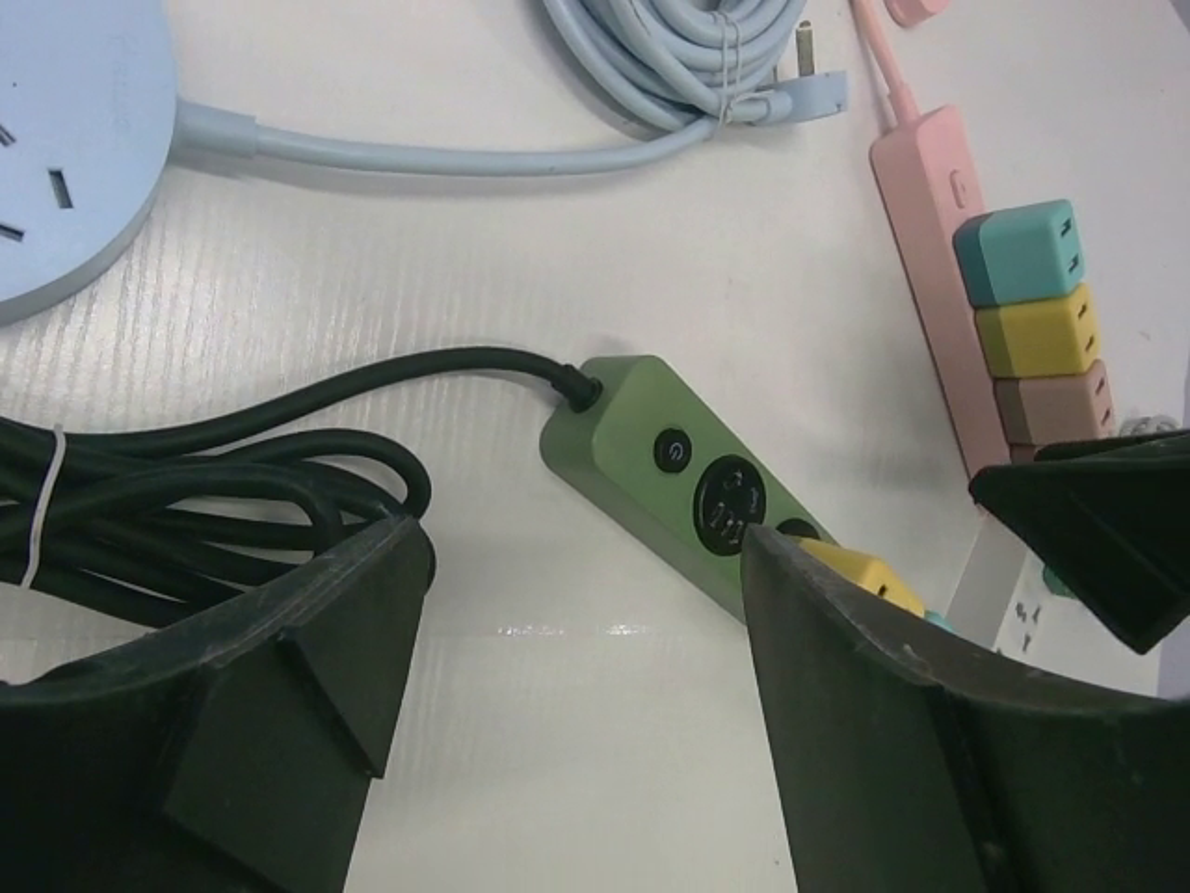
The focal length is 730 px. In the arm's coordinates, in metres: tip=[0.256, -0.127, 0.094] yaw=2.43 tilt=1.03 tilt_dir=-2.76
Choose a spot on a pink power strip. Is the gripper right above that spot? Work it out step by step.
Pink power strip: pixel (923, 166)
Where the gripper would land: (433, 503)
Error right in the picture ≈ 0.241 m
Error up in the picture ≈ 0.149 m
Picture right, in the arm's axes = (cos(yaw), sin(yaw)) = (cos(2.43), sin(2.43)) = (-0.757, 0.653)
Picture up, in the arm's axes = (-sin(yaw), cos(yaw)) = (-0.653, -0.757)
Move = error right × picture right + error up × picture up = 0.241 × (-0.757, 0.653) + 0.149 × (-0.653, -0.757) = (-0.280, 0.045) m
Target = tip + move = (0.256, -0.127) + (-0.280, 0.045) = (-0.024, -0.082) m
Distance to move = √((-0.280)² + 0.045²) = 0.284 m
Lined up (within 0.02 m)? 0.284 ≥ 0.02, so no
